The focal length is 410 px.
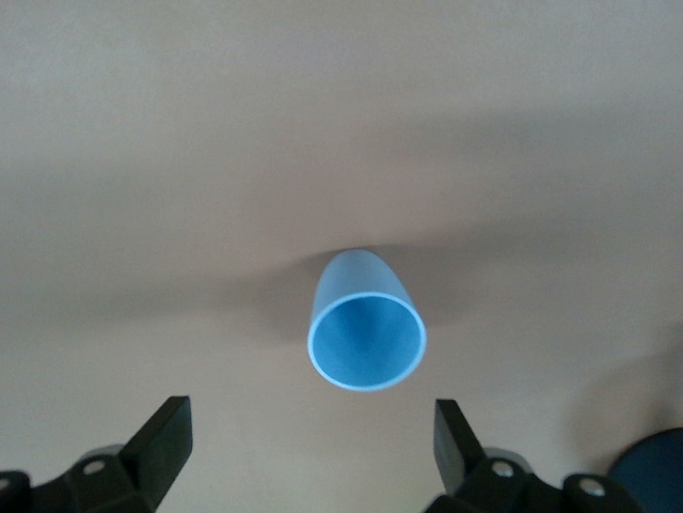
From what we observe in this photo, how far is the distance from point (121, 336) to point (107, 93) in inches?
8.36

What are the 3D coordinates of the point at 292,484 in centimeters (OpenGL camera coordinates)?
(-6.0, -26.3, -47.6)

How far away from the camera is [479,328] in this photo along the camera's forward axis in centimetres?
40.2

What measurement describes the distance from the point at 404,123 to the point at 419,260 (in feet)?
0.388

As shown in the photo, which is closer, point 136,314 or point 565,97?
point 565,97

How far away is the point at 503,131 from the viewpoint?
32.7 centimetres

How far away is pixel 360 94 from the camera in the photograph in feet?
1.014

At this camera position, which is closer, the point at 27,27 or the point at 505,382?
the point at 27,27

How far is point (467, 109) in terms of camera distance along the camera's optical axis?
12.53 inches

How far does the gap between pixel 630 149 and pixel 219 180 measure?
338mm

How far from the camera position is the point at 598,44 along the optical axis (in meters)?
0.305

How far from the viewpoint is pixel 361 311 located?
0.371 m

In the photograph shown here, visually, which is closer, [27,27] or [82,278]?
[27,27]

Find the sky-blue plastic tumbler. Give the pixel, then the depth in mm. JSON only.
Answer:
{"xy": [366, 320], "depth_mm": 361}

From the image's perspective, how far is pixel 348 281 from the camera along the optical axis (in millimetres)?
291

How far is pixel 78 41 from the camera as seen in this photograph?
0.284m

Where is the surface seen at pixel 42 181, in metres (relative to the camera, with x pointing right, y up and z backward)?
(-0.237, 0.060, -0.320)

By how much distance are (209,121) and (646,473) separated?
0.571 metres
